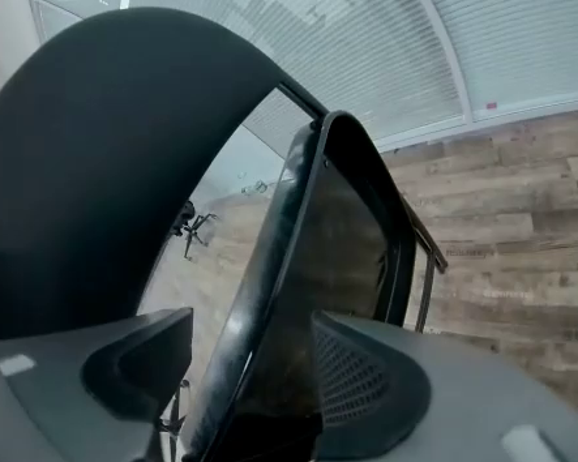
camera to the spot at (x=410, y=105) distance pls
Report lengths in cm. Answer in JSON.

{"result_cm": 78.0}

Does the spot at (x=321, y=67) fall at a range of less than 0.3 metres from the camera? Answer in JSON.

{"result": false}

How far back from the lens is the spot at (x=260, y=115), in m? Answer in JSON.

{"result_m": 1.076}

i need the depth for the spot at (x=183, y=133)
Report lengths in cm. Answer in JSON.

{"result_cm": 13.8}

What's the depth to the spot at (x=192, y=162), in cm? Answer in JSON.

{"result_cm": 14.6}

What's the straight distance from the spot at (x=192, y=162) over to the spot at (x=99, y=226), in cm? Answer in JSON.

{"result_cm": 9.2}

